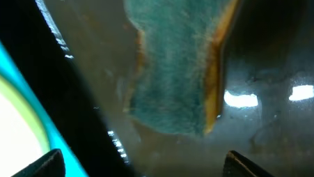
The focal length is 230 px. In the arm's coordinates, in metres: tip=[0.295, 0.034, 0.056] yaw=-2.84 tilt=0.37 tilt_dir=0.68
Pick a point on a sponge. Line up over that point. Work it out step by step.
Sponge: at (176, 45)
Where the gripper would land: (163, 115)
Error right in the picture ≈ 0.004 m
Error up in the picture ≈ 0.040 m
Picture right, in the arm's axes = (cos(yaw), sin(yaw)) = (cos(-2.84), sin(-2.84)) = (-0.955, -0.297)
Picture up, in the arm's axes = (-sin(yaw), cos(yaw)) = (0.297, -0.955)
Move = error right * picture right + error up * picture up = 0.004 * (-0.955, -0.297) + 0.040 * (0.297, -0.955) = (0.008, -0.039) m
Target = tip + move = (0.295, 0.034) + (0.008, -0.039) = (0.303, -0.005) m
Distance to move = sqrt(0.008^2 + (-0.039)^2) = 0.040 m
Already lined up (within 0.02 m)? 0.040 >= 0.02, so no
